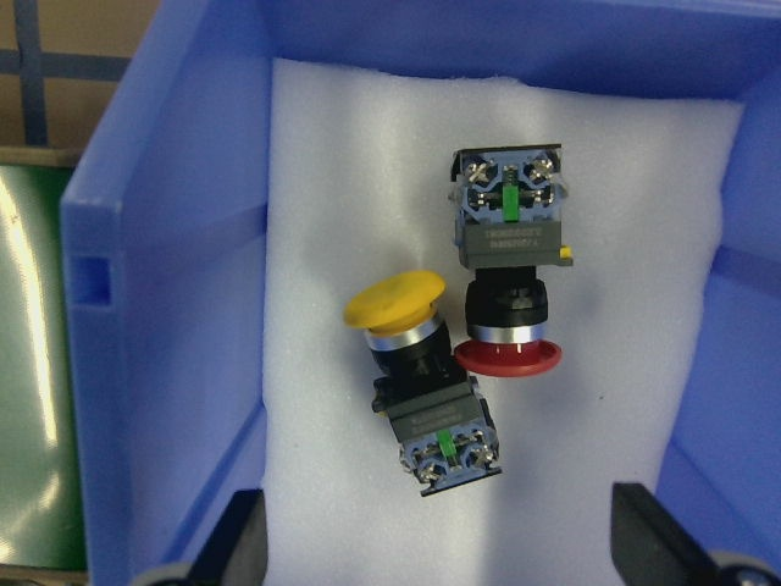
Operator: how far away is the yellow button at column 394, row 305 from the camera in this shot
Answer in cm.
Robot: 19.8
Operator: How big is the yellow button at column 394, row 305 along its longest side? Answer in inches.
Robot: 1.5
